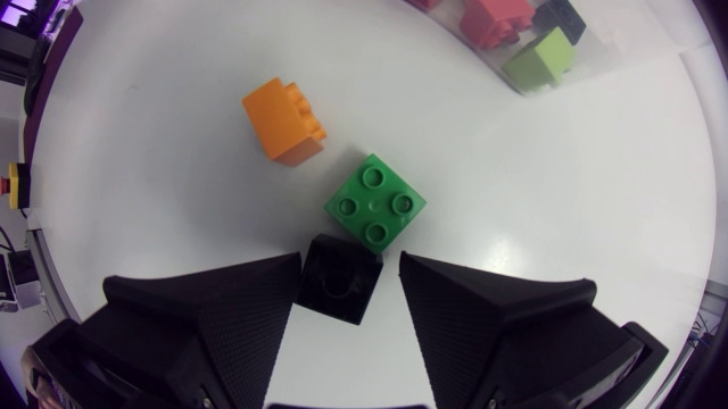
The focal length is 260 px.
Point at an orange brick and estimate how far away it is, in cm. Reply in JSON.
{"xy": [287, 125], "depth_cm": 9.8}
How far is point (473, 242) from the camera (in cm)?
12.1
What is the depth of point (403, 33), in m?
0.12
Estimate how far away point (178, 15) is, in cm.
13.7
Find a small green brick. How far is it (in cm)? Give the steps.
Location: (375, 205)
Edges: (347, 180), (402, 230)
Apparent size = sqrt((402 - 347)**2 + (230 - 180)**2) = 74 px
Physical size ~ 3.1 cm
Distance = focal length * physical size / apparent size = 260 * 3.1 / 74 = 10.9 cm
